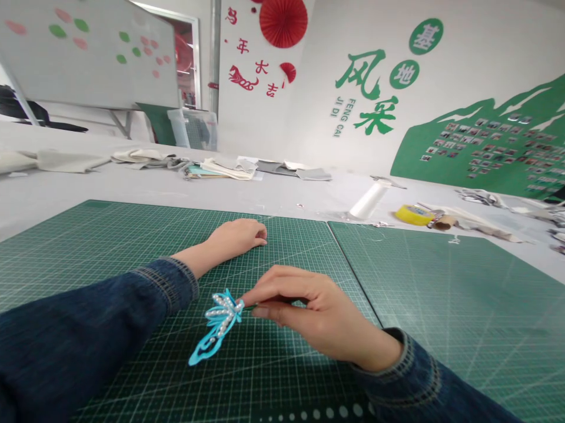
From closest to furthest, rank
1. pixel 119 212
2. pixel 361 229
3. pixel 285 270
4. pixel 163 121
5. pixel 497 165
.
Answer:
pixel 285 270 < pixel 119 212 < pixel 361 229 < pixel 163 121 < pixel 497 165

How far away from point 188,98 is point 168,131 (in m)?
1.214

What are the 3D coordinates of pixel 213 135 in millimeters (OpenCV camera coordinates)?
(-989, -1453, 2638)

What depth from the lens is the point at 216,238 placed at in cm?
29.5

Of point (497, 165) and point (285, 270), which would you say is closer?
point (285, 270)

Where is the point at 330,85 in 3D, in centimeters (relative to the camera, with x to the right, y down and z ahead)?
(61.4, -211.4, 230.6)

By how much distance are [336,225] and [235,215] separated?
296mm

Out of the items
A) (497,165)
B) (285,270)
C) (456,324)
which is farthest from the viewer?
(497,165)

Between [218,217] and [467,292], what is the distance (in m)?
0.606

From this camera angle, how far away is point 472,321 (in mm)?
320

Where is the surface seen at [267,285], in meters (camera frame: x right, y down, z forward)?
(-0.013, 0.091, 0.170)

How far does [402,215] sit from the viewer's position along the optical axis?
68.2cm

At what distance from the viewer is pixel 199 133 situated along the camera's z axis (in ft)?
7.345

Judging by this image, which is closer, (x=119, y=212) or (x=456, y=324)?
(x=456, y=324)

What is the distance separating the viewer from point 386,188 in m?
0.539

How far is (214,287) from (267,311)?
5.90 inches

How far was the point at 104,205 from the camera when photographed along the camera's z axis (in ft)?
1.469

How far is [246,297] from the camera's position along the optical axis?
16.8 centimetres

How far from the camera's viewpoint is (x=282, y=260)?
368 mm

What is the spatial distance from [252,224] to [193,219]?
0.183 m

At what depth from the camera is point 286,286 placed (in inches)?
6.62

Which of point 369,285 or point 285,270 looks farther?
point 369,285

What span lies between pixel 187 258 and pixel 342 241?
1.176 ft
